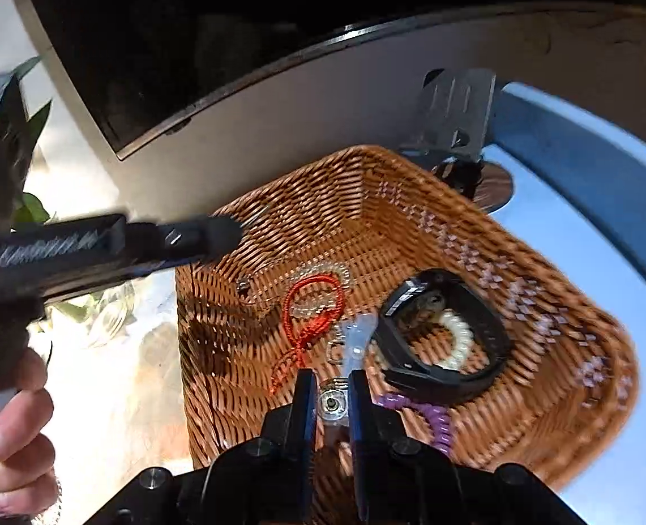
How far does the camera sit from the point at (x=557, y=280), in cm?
13.9
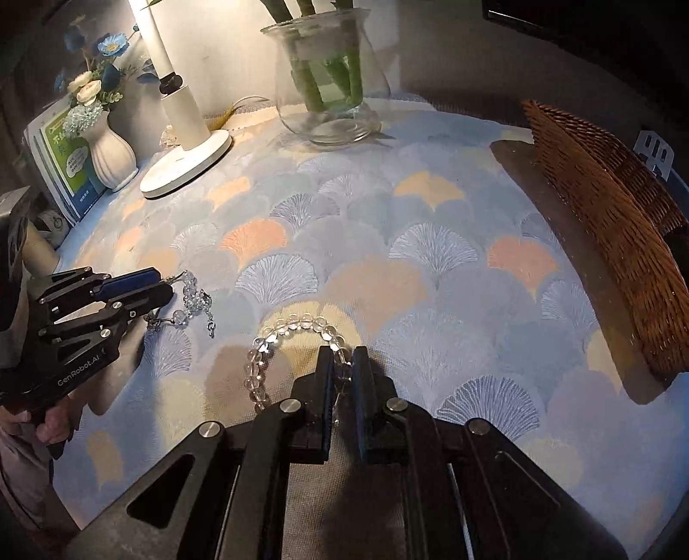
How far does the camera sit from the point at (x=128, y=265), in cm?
20.8
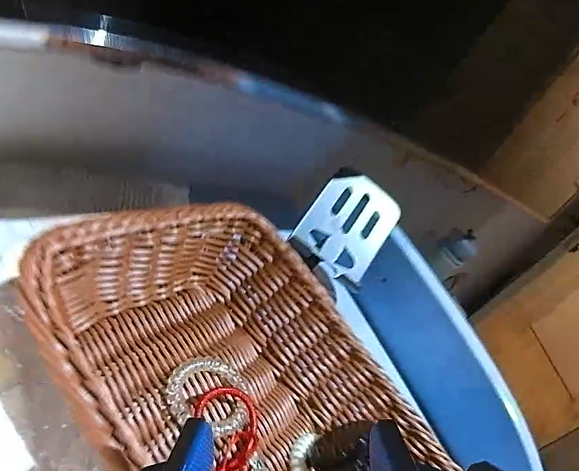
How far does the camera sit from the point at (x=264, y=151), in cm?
41.3
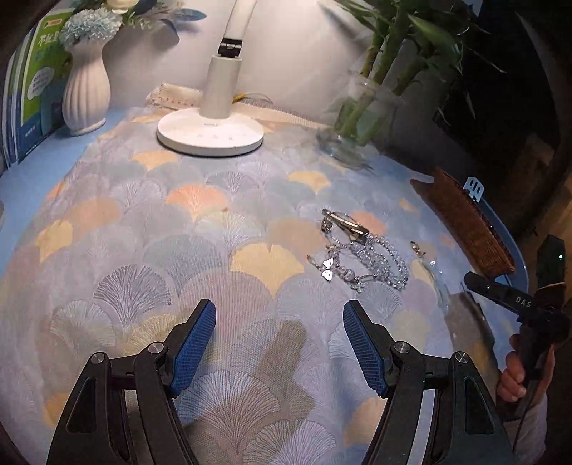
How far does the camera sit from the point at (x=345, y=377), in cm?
12.8
